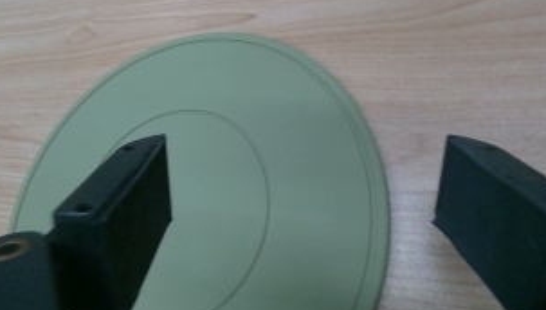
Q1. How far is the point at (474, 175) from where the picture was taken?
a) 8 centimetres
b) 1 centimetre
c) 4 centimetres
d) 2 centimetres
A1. a) 8 centimetres

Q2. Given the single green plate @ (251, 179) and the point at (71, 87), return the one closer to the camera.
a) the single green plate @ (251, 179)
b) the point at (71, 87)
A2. a) the single green plate @ (251, 179)

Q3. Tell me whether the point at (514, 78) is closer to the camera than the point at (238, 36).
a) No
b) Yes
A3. b) Yes

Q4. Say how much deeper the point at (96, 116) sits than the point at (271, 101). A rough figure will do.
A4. 3 centimetres

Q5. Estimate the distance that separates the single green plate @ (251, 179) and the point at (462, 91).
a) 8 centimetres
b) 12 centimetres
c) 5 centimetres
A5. a) 8 centimetres

